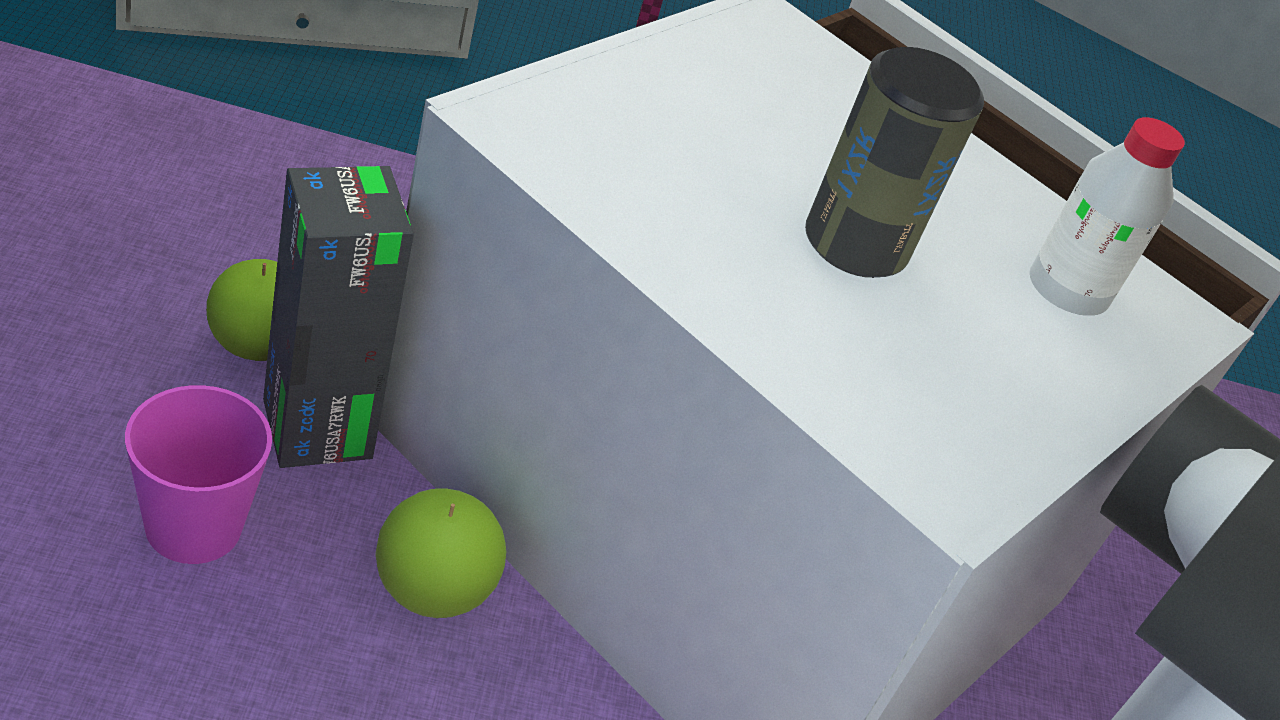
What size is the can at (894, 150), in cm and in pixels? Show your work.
Physical size ≈ 13.3 cm
Opposite edges: (838, 268), (941, 55)
Size in pixels = √((941 − 838)² + (268 − 55)²) = 237 px
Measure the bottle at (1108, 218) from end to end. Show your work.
Physical size ≈ 12.3 cm
Opposite edges: (1057, 305), (1166, 123)
Size in pixels = √((1166 − 1057)² + (305 − 123)²) = 212 px
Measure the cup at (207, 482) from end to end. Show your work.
Physical size ≈ 11.0 cm
Opposite edges: (186, 386), (224, 554)
Size in pixels = √((224 − 186)² + (554 − 386)²) = 172 px
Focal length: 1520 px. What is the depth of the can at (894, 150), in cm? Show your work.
Depth = focal length × physical size ÷ size in pixels = 1520 × 13.3 ÷ 237 = 85.3 cm
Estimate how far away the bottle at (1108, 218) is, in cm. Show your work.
Depth = focal length × physical size ÷ size in pixels = 1520 × 12.3 ÷ 212 = 88.2 cm
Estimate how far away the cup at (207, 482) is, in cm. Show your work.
Depth = focal length × physical size ÷ size in pixels = 1520 × 11.0 ÷ 172 = 97.2 cm
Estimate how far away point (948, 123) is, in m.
0.811
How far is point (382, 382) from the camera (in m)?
1.017
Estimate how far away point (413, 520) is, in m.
0.951
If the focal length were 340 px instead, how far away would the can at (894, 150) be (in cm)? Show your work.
Depth = focal length × physical size ÷ size in pixels = 340 × 13.3 ÷ 237 = 19.1 cm
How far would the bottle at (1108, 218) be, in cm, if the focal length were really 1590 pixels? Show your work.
Depth = focal length × physical size ÷ size in pixels = 1590 × 12.3 ÷ 212 = 92.2 cm
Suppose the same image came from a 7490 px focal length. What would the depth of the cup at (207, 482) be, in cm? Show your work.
Depth = focal length × physical size ÷ size in pixels = 7490 × 11.0 ÷ 172 = 479.0 cm
